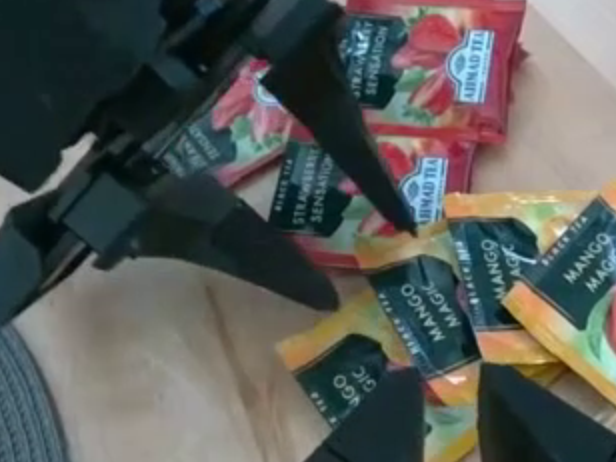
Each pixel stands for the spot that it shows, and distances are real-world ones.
The distance separating pixel [67, 91] and pixel [325, 271] is roughly 115mm.
The distance from the camera to pixel [503, 101] is 254mm.
distance from pixel [155, 311] to pixel [583, 417] is roughly 194mm
When pixel [583, 417] and pixel [253, 445] are compared by camera distance, the farther is pixel [253, 445].
Pixel [67, 91] is at a depth of 153mm.
